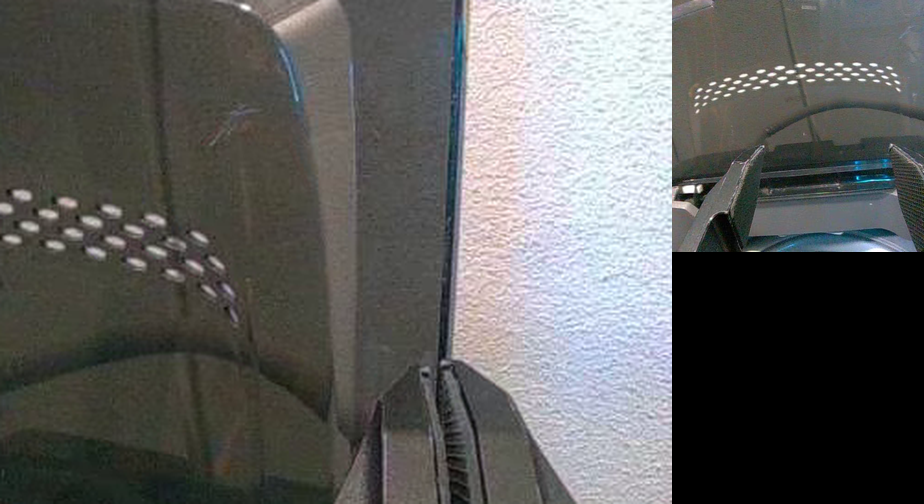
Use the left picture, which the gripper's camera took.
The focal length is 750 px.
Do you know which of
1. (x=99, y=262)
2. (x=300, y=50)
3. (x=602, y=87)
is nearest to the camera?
(x=300, y=50)

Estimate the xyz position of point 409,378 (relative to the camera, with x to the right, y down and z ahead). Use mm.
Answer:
(10, 17, 99)

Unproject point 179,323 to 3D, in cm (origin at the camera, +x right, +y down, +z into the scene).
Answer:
(-5.6, 2.6, 26.7)

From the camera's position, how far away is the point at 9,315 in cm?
29.9

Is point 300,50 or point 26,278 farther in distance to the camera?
point 26,278

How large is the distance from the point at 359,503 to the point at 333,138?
0.473 feet

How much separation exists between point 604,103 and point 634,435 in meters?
0.168

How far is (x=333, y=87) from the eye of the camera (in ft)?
0.682

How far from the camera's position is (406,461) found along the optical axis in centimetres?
8.3

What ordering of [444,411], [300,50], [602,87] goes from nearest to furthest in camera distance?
[444,411] < [300,50] < [602,87]

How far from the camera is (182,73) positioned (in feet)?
0.744

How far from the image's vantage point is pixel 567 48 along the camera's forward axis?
365mm

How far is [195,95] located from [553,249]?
8.59 inches

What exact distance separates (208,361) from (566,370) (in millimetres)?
201

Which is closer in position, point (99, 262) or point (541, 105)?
point (99, 262)

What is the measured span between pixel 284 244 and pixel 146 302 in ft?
0.235

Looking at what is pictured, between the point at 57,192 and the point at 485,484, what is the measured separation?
226mm

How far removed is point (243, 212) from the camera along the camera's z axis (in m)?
0.231

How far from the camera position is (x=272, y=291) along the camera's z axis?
234 mm

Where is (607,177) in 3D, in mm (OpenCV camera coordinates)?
(134, -37, 364)

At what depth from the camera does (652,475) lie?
1.220 ft

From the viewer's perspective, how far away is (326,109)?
0.685 feet

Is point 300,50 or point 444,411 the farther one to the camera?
point 300,50
